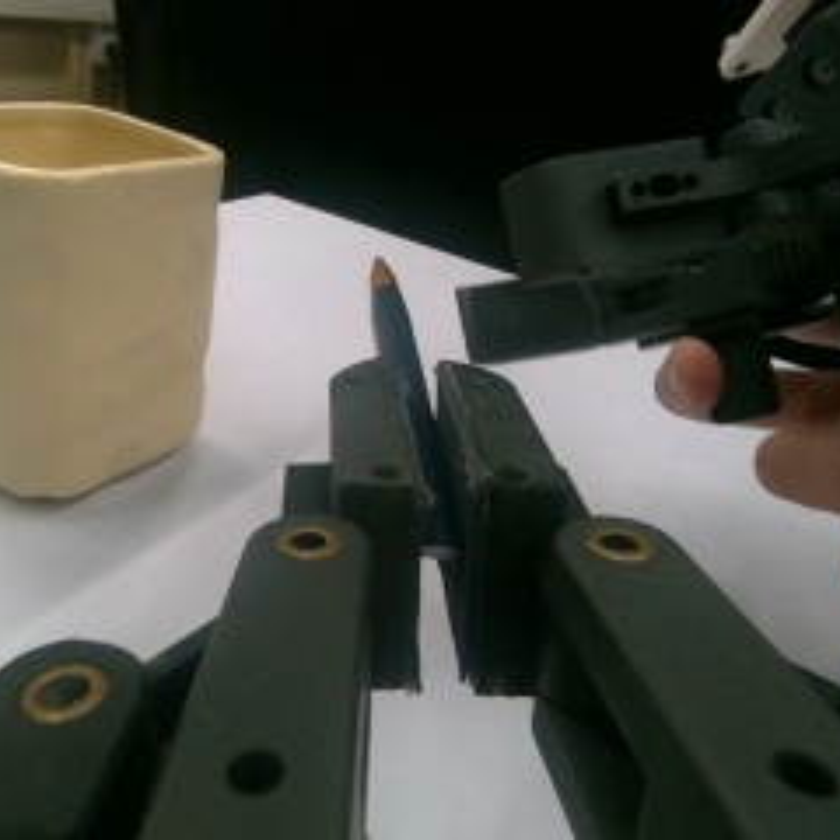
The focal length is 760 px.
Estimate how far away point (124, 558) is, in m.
0.24
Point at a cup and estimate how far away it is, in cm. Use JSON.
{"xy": [50, 292], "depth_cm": 21.1}
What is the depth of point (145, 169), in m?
0.22
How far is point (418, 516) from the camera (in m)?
0.08
